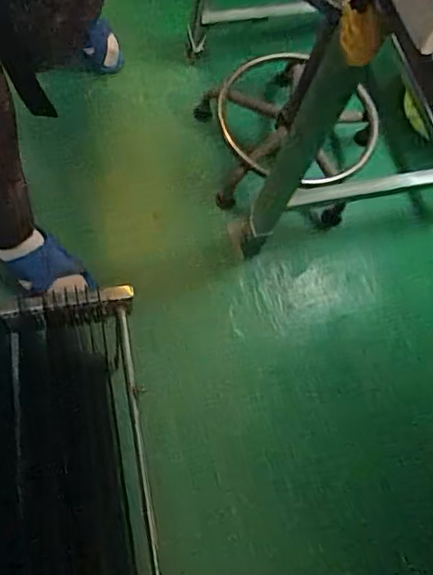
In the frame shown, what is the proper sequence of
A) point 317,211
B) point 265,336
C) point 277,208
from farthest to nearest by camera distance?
point 317,211 > point 265,336 > point 277,208

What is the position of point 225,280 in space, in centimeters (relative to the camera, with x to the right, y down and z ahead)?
(1.5, -1.6, 112.8)

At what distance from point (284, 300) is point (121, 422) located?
1.482 ft

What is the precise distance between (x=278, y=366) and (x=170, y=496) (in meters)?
0.31

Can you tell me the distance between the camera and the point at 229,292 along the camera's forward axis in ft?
3.66

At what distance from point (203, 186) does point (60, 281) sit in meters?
0.38

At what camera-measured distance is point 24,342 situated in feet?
2.69

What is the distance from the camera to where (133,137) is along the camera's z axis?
4.139ft

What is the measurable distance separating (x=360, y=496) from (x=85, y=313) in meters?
0.59

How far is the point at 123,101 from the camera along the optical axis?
127.0 cm

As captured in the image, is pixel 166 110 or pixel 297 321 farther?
pixel 166 110

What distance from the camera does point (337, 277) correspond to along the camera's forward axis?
1.18 meters

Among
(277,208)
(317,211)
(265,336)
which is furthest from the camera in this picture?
(317,211)

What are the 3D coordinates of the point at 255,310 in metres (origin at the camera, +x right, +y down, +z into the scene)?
(0.072, 0.044, 1.117)

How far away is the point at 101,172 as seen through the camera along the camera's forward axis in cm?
127.5

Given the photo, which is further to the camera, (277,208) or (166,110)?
(166,110)

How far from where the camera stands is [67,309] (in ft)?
2.80

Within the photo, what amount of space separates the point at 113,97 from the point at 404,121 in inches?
26.00

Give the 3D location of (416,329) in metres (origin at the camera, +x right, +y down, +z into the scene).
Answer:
(0.376, 0.079, 1.140)

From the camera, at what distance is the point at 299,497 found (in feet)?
3.32

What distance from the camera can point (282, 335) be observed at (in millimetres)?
1111

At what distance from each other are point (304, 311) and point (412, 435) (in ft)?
0.95

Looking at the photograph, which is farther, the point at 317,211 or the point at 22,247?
the point at 317,211
